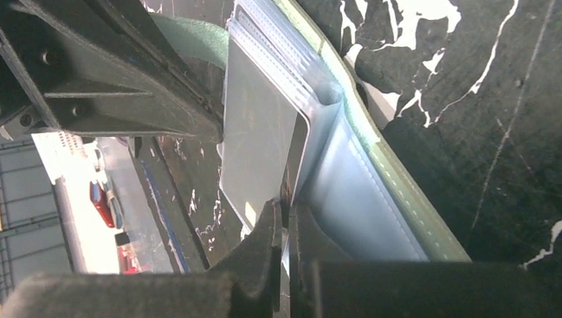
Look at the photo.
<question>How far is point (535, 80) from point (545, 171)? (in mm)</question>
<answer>approx 19 mm</answer>
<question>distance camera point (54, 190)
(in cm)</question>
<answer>The depth is 244.3 cm.</answer>
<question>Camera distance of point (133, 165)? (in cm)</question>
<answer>Its depth is about 54.9 cm.</answer>
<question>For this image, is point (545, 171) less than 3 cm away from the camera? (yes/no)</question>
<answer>No</answer>
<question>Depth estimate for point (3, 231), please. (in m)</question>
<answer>About 2.226 m.</answer>
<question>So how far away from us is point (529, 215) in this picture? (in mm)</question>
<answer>Depth: 82 mm.</answer>
